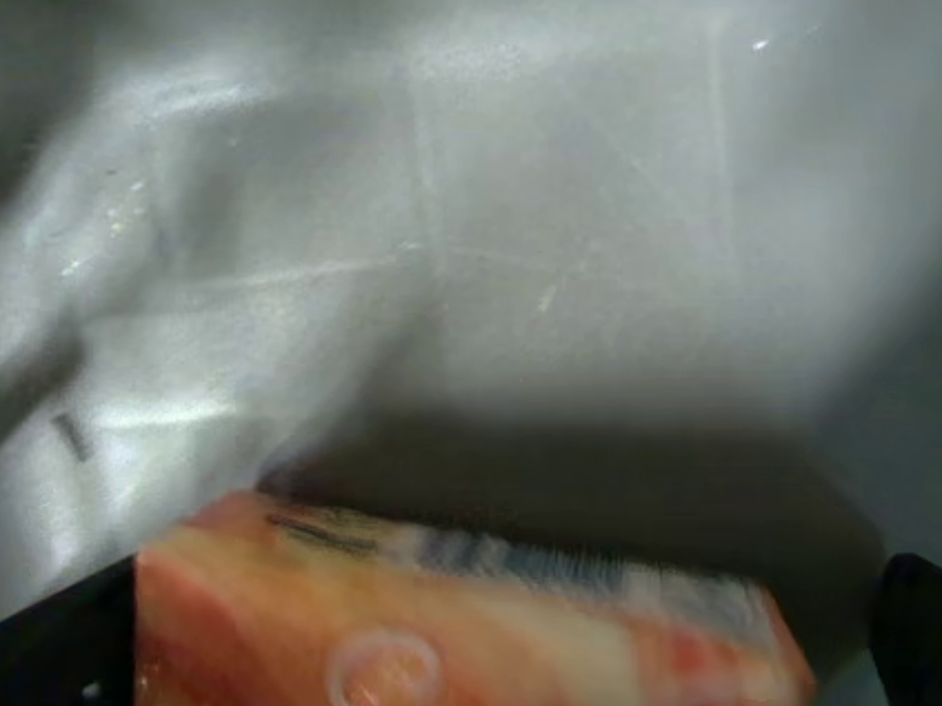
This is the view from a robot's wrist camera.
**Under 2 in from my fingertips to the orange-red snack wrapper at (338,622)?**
yes

